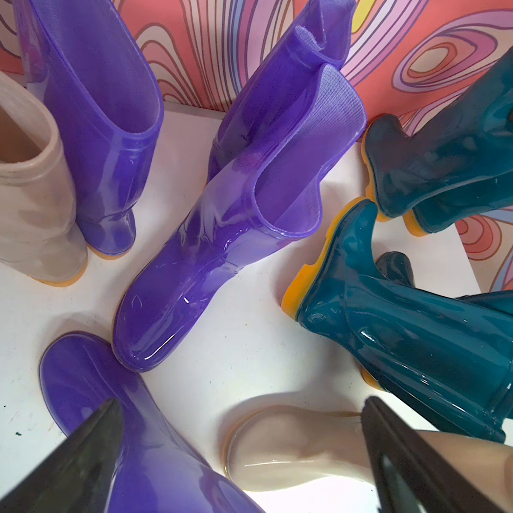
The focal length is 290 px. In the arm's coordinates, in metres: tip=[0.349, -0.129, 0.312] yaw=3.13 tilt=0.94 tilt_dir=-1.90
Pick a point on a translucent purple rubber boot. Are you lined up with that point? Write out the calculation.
Translucent purple rubber boot: pixel (90, 77)
Going straight down, the gripper lands at: (147, 394)
Error right in the image ≈ -0.075 m
Error up in the image ≈ 0.153 m
Image right, in the arm's axes = (cos(yaw), sin(yaw)) = (cos(3.13), sin(3.13)) = (-1.000, 0.012)
Image up, in the arm's axes = (-sin(yaw), cos(yaw)) = (-0.012, -1.000)
Move = error right × image right + error up × image up = -0.075 × (-1.000, 0.012) + 0.153 × (-0.012, -1.000) = (0.073, -0.154) m
Target = tip + move = (0.349, -0.129) + (0.073, -0.154) = (0.422, -0.283) m
Distance to move = √(0.073² + (-0.154)²) = 0.170 m
Lined up (within 0.02 m)? 0.170 ≥ 0.02, so no
